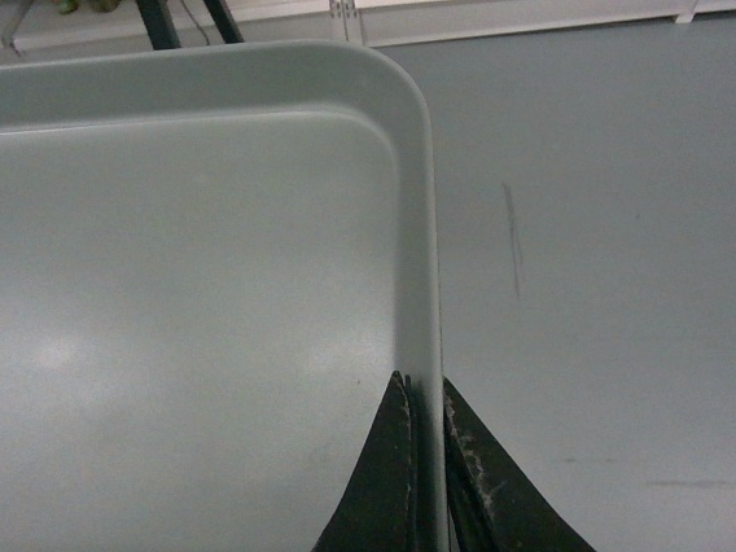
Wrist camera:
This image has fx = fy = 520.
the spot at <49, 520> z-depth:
9.9 cm
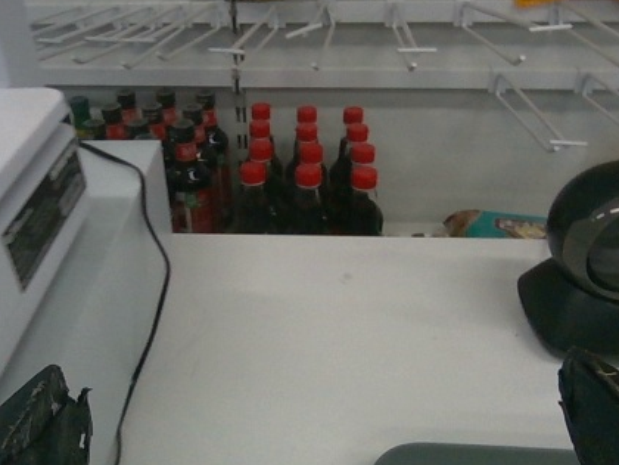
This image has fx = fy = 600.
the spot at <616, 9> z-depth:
91.4 cm
